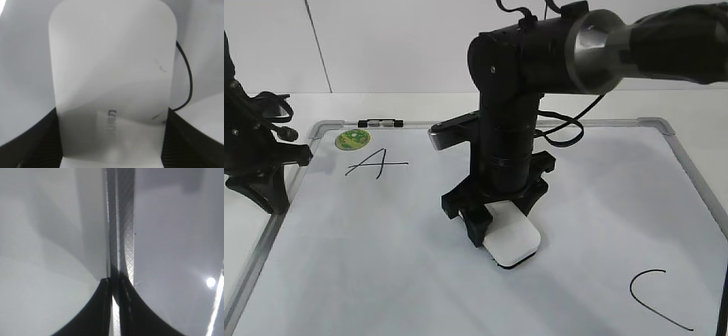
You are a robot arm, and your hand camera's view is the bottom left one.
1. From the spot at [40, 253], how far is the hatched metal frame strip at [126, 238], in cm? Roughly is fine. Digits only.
7
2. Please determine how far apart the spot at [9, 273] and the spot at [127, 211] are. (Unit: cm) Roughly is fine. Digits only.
10
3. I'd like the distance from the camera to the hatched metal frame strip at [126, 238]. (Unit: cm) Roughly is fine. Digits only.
12
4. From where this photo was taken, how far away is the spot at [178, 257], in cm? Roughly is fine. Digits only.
14
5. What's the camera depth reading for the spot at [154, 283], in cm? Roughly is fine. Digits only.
15
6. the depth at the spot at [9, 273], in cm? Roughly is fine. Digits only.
13
